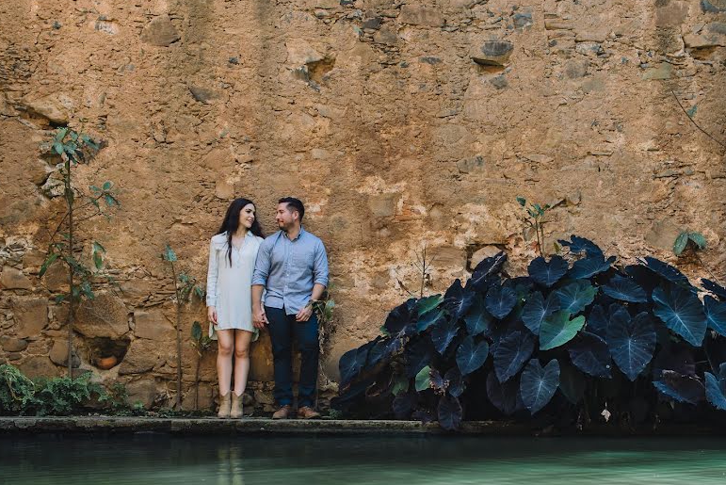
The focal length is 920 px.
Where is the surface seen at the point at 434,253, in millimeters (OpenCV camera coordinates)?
(526, 83, 6775)

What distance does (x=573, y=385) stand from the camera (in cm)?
560

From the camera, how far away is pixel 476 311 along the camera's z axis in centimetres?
600

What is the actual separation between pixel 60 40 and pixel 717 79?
4.84 meters

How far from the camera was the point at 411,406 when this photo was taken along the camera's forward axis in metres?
5.96

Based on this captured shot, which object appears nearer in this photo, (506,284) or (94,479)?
(94,479)

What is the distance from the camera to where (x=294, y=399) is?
21.5 ft

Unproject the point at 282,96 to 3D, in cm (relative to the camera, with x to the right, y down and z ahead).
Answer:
(-60, -107, 683)

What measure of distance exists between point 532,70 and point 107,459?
4138 mm

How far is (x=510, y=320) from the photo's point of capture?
5.92 metres

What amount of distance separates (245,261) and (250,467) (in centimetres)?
246

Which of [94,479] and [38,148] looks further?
[38,148]

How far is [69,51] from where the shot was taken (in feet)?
22.2

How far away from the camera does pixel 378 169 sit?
682 centimetres

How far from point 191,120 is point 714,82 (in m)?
3.87

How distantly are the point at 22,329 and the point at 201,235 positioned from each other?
1.41 meters

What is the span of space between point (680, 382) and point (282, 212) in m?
2.88

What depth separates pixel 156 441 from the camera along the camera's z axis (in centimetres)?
557

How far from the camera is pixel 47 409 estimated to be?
6.21m

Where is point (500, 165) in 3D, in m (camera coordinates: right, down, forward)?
(1.02, -0.57, 6.83)
